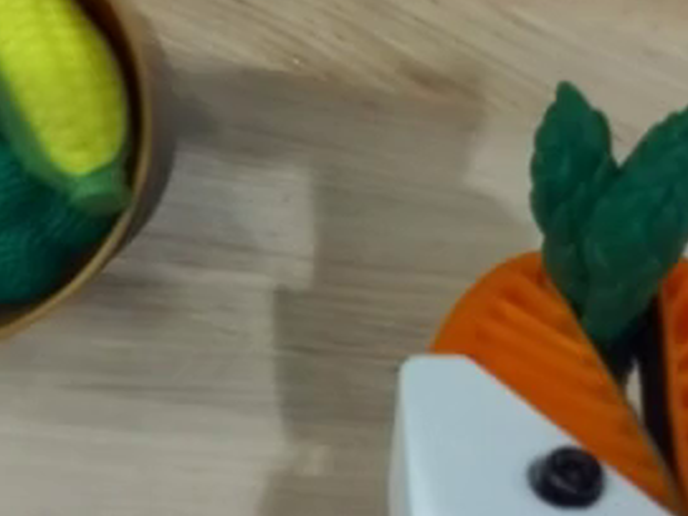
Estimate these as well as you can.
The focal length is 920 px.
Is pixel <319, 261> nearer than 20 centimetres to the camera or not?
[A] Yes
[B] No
[B]

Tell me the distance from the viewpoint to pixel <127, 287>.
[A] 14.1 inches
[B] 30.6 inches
[A]

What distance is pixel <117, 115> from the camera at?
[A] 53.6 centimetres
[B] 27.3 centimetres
[B]

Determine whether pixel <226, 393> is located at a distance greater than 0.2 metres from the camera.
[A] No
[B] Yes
[B]

